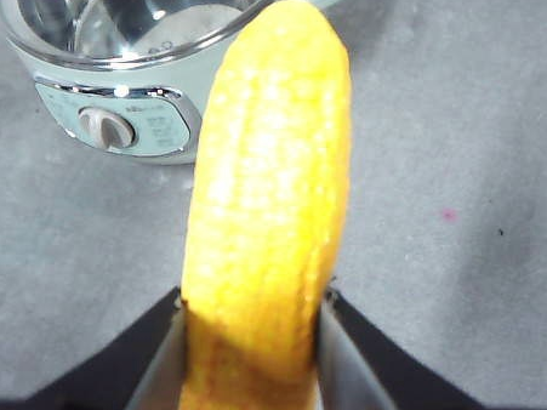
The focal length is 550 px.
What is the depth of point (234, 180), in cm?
11.3
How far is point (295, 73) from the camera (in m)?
0.112
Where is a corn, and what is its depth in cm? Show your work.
Pixel: (271, 171)
Opposite edges: (187, 238), (335, 258)
Size in the image = √((335 - 187)² + (258 - 238)²) = 149 px
Real size ≈ 3.2 cm
Depth = focal length × real size / size in the image = 550 × 3.2 / 149 = 11.8 cm
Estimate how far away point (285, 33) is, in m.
0.117
